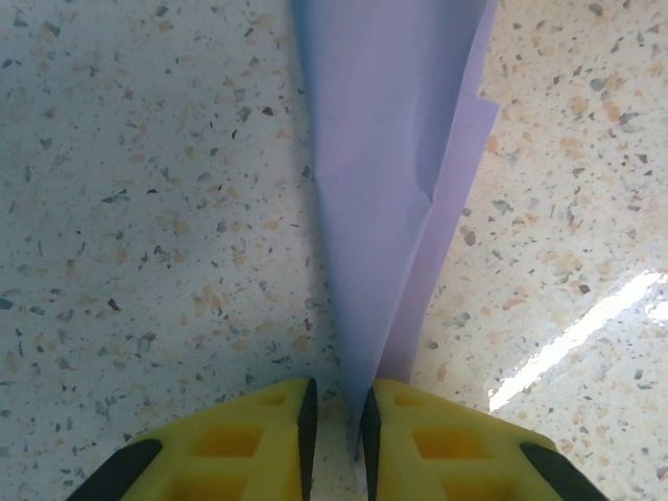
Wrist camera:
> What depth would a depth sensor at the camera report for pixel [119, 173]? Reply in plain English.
Roughly 97 millimeters.
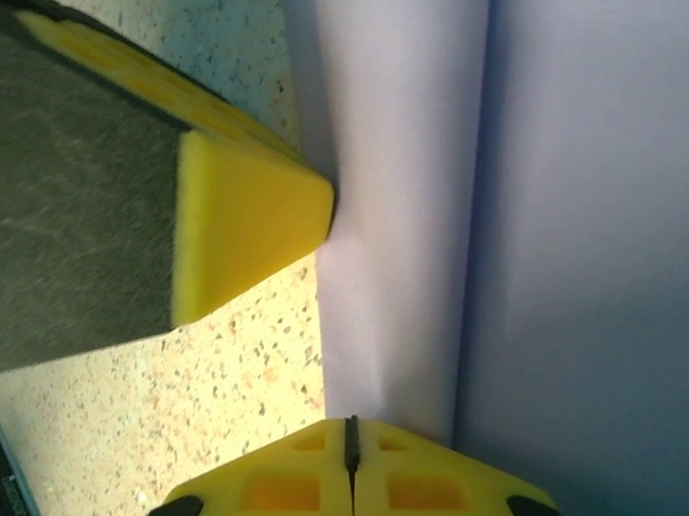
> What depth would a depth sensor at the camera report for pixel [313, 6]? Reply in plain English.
Roughly 109 millimeters.
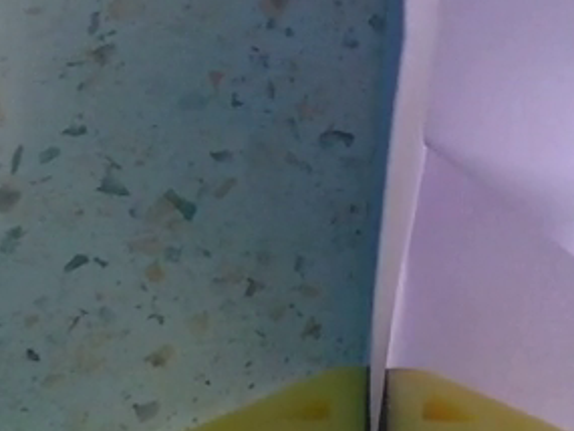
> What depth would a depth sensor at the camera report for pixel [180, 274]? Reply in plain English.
Roughly 105 millimeters.
